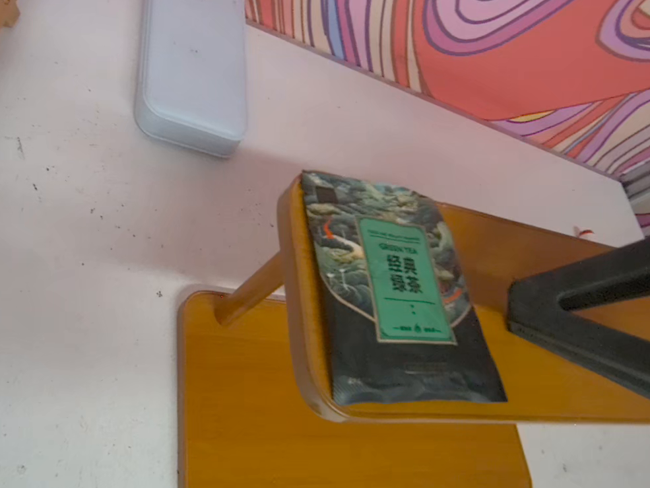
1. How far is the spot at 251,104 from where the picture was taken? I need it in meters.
0.41 m
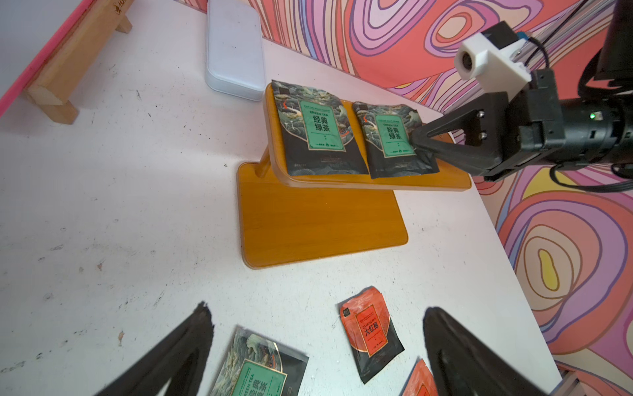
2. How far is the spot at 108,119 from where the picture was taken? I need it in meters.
0.25 m
